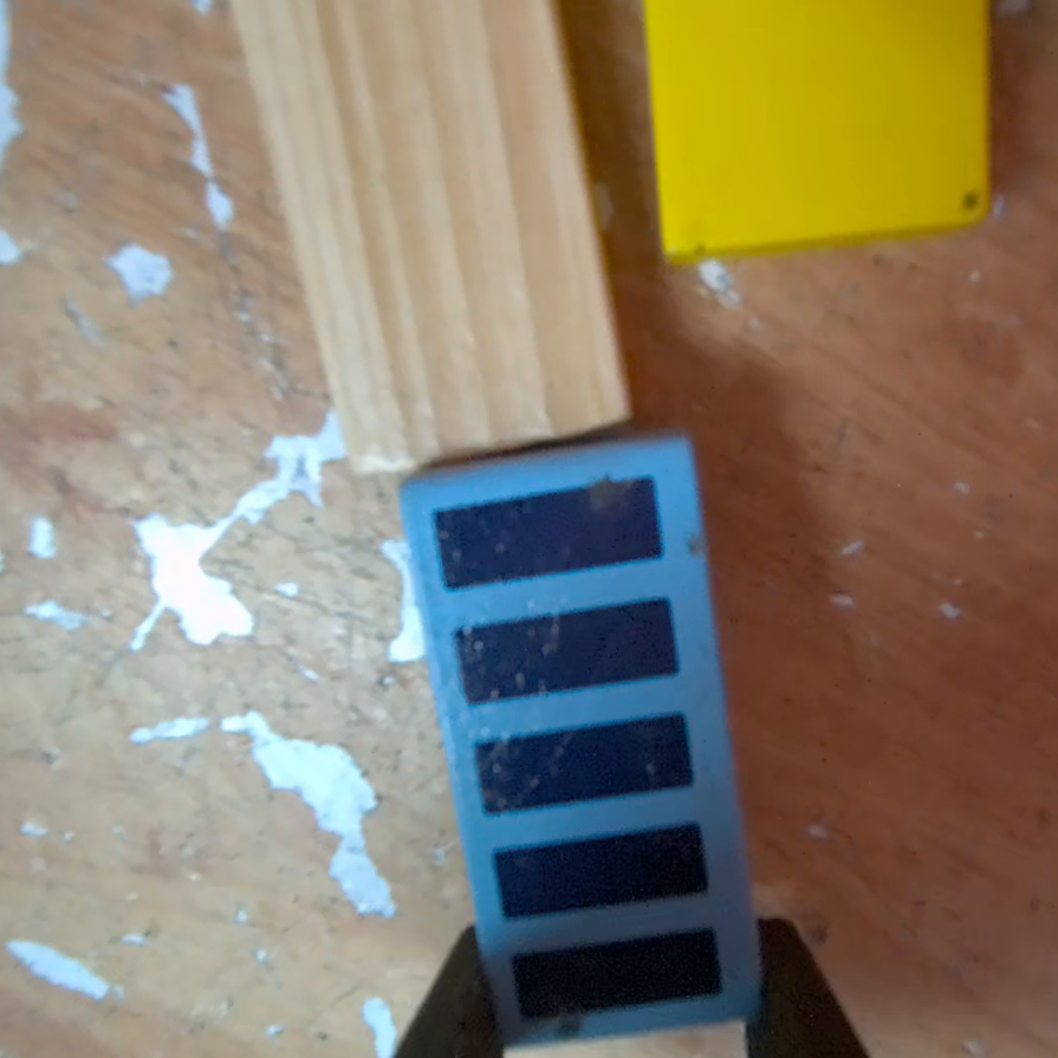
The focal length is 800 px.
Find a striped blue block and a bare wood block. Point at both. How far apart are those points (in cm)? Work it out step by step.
Striped blue block: pixel (573, 729), depth ≈ 8.4 cm
Bare wood block: pixel (427, 141), depth ≈ 7.8 cm
Difference in the image plane ≈ 5.7 cm
Depth difference = 8.4 − 7.8 = 0.6 cm
Straight-line distance = √(difference in the image plane² + depth difference²) = √(5.7² + 0.6²) = 5.7 cm
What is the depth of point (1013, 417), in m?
0.092
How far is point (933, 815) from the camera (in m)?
0.101
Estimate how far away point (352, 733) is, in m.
0.102
